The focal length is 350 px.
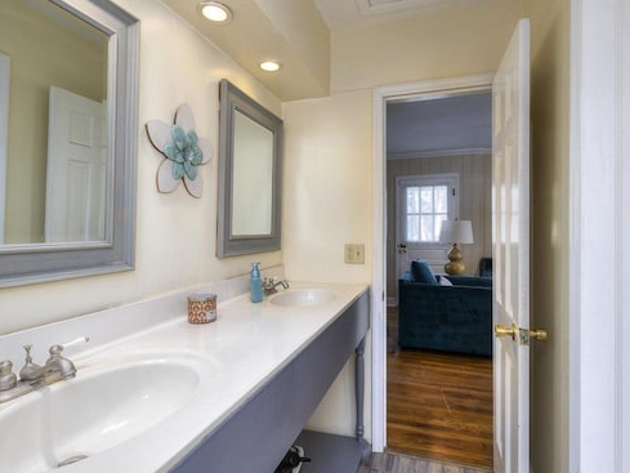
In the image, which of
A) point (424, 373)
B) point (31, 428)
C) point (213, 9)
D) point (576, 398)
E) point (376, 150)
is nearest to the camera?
point (31, 428)

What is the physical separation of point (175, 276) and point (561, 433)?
1.43 m

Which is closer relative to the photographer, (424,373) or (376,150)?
(376,150)

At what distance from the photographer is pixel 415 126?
429cm

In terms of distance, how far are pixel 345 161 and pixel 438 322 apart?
2182 mm

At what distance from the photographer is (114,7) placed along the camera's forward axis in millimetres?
1003

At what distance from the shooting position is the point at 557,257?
4.09ft

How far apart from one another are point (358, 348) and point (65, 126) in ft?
5.33

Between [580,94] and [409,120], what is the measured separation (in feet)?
10.6

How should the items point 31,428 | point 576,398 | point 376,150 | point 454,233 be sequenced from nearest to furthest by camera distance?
point 31,428 → point 576,398 → point 376,150 → point 454,233

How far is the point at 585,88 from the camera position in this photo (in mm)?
954

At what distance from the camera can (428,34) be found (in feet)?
6.38

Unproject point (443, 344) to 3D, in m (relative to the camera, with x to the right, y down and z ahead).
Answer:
(1.25, 1.06, 3.49)

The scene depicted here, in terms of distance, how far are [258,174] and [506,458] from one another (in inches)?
65.9

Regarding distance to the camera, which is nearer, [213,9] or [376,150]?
[213,9]

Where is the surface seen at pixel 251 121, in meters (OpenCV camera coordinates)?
(-0.32, -0.58, 1.77)

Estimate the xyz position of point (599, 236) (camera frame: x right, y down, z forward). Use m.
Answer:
(0.75, 0.00, 0.96)

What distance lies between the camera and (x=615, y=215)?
3.09 feet

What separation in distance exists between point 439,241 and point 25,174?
16.6ft

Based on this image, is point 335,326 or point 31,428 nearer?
point 31,428

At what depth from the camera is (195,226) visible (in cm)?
137

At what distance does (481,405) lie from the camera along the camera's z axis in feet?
8.21

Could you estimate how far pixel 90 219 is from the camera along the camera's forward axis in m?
0.96
